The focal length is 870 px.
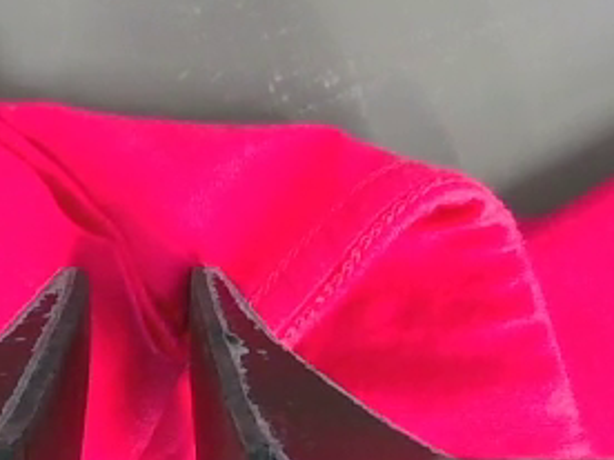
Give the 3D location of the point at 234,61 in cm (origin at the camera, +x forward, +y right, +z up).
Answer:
(16.7, -1.4, 3.3)

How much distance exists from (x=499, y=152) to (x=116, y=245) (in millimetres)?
83

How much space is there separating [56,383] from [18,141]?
64 millimetres

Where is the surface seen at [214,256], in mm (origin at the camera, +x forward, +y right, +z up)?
(156, -17, -5)

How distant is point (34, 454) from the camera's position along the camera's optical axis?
3.22 inches

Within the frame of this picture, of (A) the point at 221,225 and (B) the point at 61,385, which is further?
(A) the point at 221,225

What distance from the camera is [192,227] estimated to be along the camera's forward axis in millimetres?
155

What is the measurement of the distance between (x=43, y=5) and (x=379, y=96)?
0.224ft

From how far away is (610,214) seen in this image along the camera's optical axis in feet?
0.59

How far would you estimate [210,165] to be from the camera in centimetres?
15.4

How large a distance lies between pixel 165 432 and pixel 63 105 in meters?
0.06

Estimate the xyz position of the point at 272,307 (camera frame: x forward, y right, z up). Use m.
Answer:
(0.153, -0.006, -0.013)

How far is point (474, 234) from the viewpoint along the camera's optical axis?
0.532 ft

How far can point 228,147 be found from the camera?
0.15 meters

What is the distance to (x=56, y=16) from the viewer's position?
0.15m

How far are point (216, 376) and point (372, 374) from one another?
0.07m

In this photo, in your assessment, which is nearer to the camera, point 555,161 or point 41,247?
point 41,247

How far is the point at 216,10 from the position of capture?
0.538ft

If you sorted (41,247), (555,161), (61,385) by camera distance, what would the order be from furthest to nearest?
(555,161) > (41,247) > (61,385)

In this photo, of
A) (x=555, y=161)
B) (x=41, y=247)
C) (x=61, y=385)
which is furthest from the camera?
(x=555, y=161)

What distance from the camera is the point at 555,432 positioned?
0.536 ft

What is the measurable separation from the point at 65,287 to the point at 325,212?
49mm
